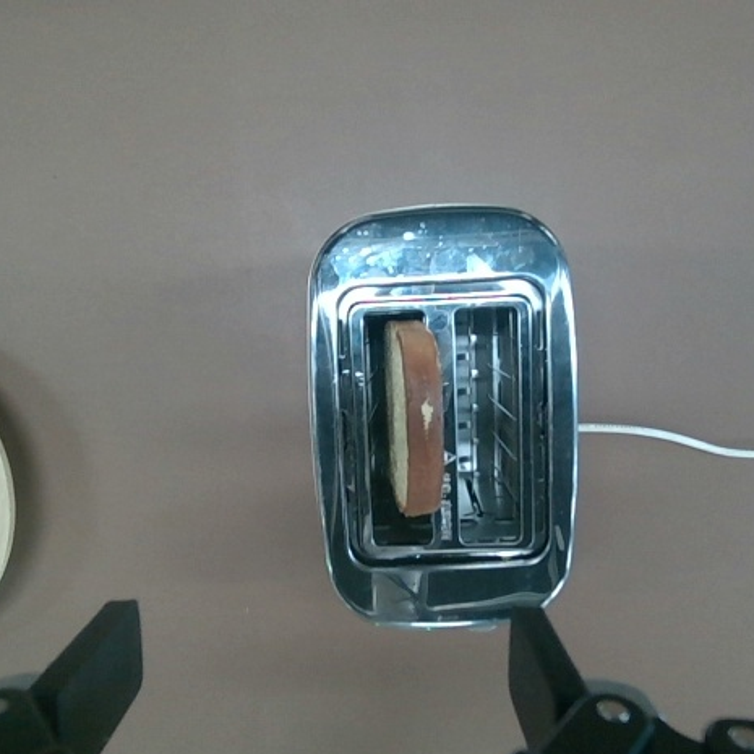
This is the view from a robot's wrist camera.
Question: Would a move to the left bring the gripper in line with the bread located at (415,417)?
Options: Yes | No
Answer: No

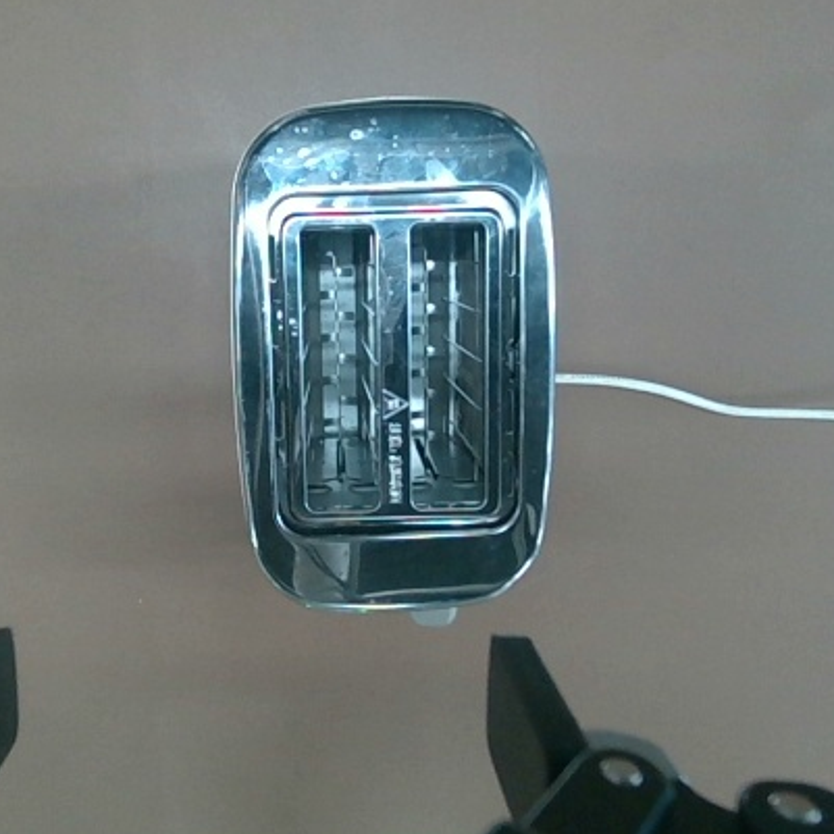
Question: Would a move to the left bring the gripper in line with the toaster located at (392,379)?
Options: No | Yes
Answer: No

